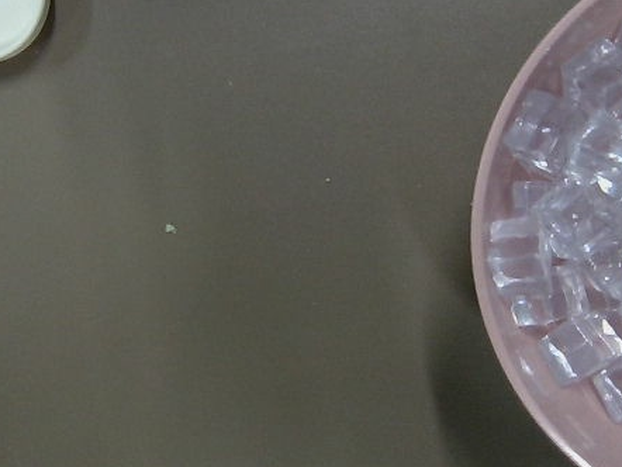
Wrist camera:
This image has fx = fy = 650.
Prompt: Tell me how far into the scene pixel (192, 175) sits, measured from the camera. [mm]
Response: 330 millimetres

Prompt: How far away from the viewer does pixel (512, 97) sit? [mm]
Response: 211 millimetres

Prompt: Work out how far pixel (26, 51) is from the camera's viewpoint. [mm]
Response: 338 millimetres

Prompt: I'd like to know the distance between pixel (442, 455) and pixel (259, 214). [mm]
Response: 146 millimetres

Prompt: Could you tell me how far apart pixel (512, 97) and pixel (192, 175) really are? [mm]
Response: 174 millimetres

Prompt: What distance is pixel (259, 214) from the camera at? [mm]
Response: 326 millimetres

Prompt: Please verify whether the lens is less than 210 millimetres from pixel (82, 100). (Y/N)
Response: N

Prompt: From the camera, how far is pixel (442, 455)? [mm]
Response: 320 millimetres

